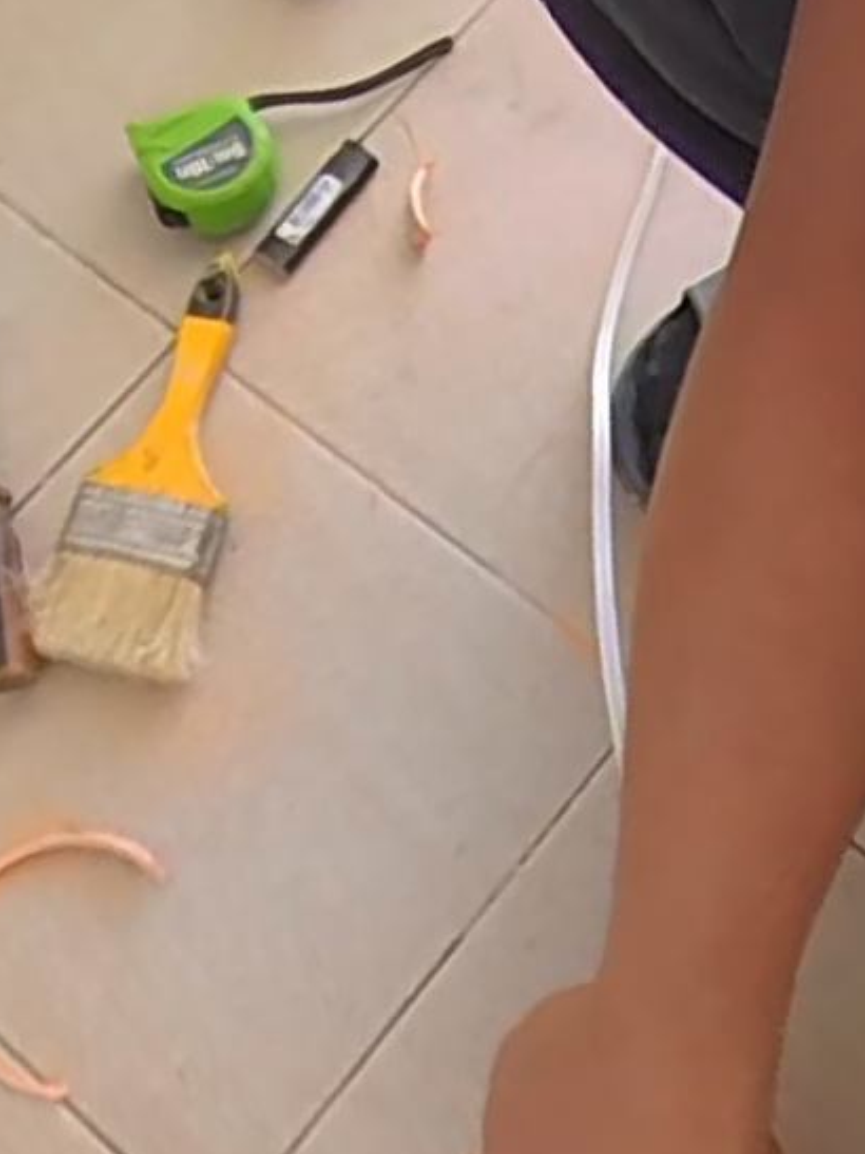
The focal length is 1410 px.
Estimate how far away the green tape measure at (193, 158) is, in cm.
71.2
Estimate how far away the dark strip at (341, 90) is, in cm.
73.2
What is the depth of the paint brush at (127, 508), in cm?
67.6
